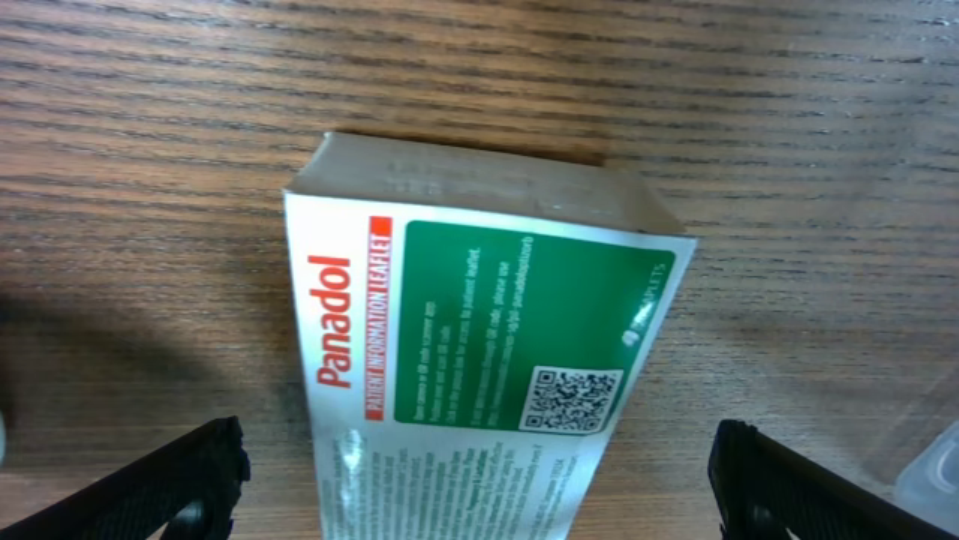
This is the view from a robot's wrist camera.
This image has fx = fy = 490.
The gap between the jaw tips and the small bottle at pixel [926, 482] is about 14.8 cm.
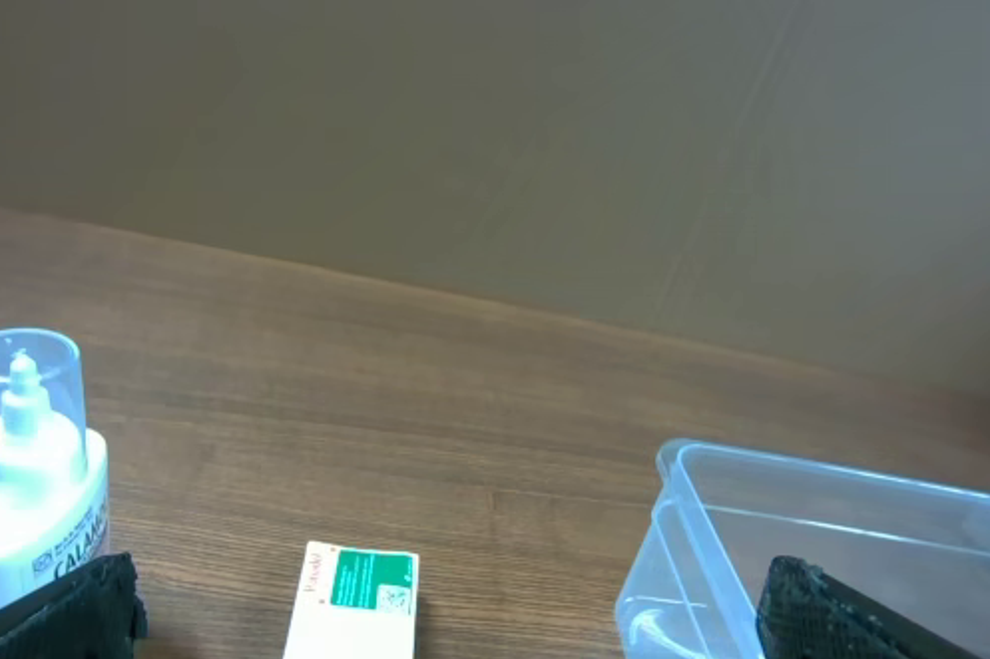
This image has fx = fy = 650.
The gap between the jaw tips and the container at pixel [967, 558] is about 35.2 cm.
